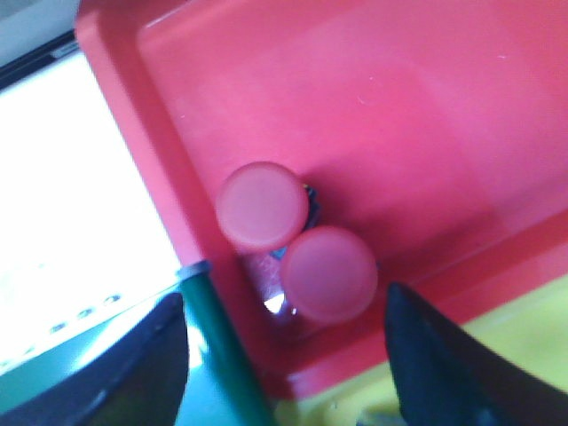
Depth reading at the point at [498, 247], in inches? Answer in JSON.
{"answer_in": 9.0}
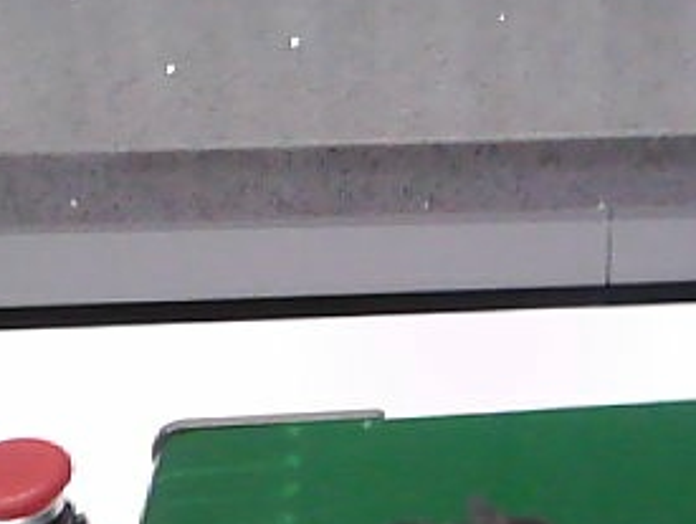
Depth reading at the point at [82, 340], in inches? Answer in JSON.
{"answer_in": 24.7}
